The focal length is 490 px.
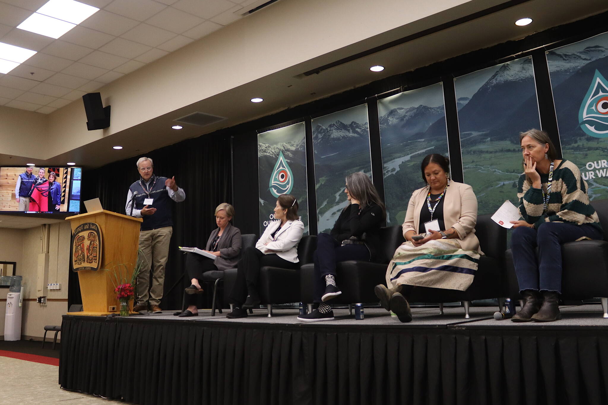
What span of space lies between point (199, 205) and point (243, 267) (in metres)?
3.54

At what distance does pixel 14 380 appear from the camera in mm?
4660

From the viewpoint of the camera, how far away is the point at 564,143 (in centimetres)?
420

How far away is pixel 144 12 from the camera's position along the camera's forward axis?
5.09 m

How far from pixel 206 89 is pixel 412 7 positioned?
101 inches

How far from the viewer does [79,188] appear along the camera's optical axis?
8.09 metres

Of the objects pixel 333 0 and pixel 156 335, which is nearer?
pixel 156 335

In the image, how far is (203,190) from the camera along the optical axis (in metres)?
7.04

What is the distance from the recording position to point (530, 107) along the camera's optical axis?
4391 millimetres

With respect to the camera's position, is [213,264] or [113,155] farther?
[113,155]

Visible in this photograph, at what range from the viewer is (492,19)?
4227 millimetres

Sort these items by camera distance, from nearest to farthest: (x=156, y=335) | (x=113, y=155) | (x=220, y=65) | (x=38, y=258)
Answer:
1. (x=156, y=335)
2. (x=220, y=65)
3. (x=113, y=155)
4. (x=38, y=258)

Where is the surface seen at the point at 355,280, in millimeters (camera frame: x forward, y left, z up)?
(3020, -313, -478)

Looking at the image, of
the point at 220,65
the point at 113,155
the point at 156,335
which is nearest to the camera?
the point at 156,335

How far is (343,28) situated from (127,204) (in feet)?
9.30

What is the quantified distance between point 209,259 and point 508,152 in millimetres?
2851

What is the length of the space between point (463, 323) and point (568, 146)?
2646mm

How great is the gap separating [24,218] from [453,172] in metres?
7.81

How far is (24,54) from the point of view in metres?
5.95

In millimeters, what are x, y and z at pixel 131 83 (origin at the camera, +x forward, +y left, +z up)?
(6594, 2304, 1595)

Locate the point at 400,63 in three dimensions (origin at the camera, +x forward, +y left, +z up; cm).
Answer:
(504, -98, 142)

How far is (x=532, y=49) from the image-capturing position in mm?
4410

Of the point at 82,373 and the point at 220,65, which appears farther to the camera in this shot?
the point at 220,65
